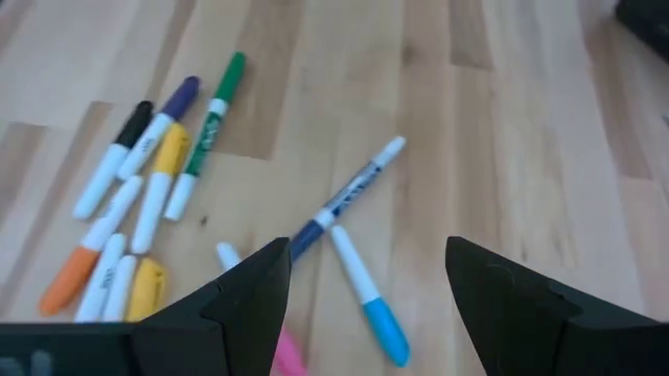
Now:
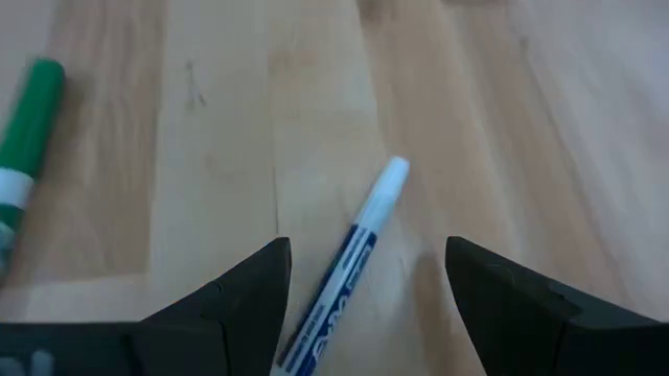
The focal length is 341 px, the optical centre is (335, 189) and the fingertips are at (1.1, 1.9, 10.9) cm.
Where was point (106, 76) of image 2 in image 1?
[262, 67]
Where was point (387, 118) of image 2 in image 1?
[401, 116]
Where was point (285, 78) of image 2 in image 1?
[351, 85]
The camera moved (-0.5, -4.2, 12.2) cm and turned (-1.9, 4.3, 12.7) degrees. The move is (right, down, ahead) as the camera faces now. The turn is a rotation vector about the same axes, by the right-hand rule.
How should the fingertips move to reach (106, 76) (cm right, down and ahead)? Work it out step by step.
In image 1: (262, 67)
Lens distortion: small
Corrected for the turn = (262, 67) rotated by (1.9, -4.3, -12.7) degrees = (206, 74)
Disparity in x = 206 − 106 = 100 px
Pixels from centre = 206 − 335 = -129 px
Depth = (focal length × move right − pixels from centre × move ahead) / disparity = (341 × (-0.5) − (-129) × 12.2) / 100 = (-170.5 − (-1573.8)) / 100 = 1403.3 / 100 = 14.0 cm
Right of the camera ≈ -9.6 cm
Down from the camera ≈ -4.7 cm
From the fingertips = (right, down, depth) − fingertips = (-9.6, -4.7, 14.0) − (1.1, 1.9, 10.9) = (-10.7, -6.6, 3.1) cm
Between the fingers? no
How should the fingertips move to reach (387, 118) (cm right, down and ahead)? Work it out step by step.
In image 1: (401, 116)
Lens distortion: small
Corrected for the turn = (401, 116) rotated by (1.9, -4.3, -12.7) degrees = (357, 95)
Disparity in x = 357 − 387 = -30 px
Pixels from centre = 357 − 335 = 22 px
Depth = (focal length × move right − pixels from centre × move ahead) / disparity = (341 × (-0.5) − 22 × 12.2) / (-30) = (-170.5 − 268.4) / (-30) = -438.9 / (-30) = 14.6 cm
Right of the camera = (x − centre x) × depth / focal length = (387 − 335) × 14.6 / 341 = 2.2 cm
Down from the camera = (y − centre y) × depth / focal length = (118 − 189) × 14.6 / 341 = -3.0 cm
From the fingertips = (right, down, depth) − fingertips = (2.2, -3.0, 14.6) − (1.1, 1.9, 10.9) = (1.1, -4.9, 3.7) cm
Between the fingers? no
